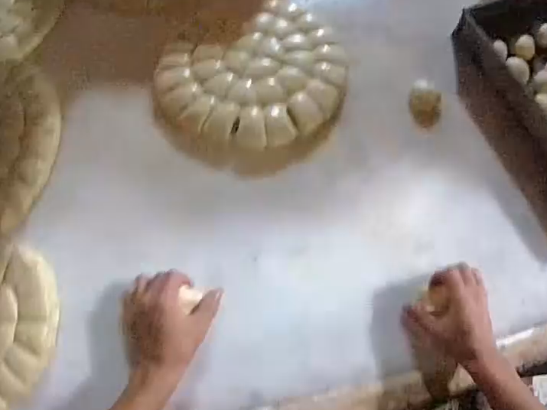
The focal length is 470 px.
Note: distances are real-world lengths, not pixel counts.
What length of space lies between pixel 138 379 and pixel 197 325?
0.304ft

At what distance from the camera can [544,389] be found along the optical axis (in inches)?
52.80

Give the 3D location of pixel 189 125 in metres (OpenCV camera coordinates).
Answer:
(-0.108, -0.102, 0.593)

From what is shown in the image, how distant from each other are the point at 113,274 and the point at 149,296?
0.283 ft

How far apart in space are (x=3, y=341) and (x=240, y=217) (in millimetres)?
336

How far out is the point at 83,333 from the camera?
1.714ft

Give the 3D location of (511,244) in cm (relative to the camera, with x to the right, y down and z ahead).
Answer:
(31.8, 5.2, 57.3)

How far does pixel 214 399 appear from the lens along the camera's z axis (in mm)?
497

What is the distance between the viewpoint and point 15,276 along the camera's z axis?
1.682 ft

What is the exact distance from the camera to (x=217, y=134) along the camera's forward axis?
0.59 meters

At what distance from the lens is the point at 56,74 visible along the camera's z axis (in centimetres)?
62.1

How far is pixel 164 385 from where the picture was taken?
46.2cm

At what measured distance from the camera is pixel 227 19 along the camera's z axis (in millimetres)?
650

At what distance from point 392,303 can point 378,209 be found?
119 mm

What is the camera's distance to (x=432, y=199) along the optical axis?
58.8 centimetres

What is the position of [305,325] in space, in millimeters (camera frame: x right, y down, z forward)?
(35, 137, 524)
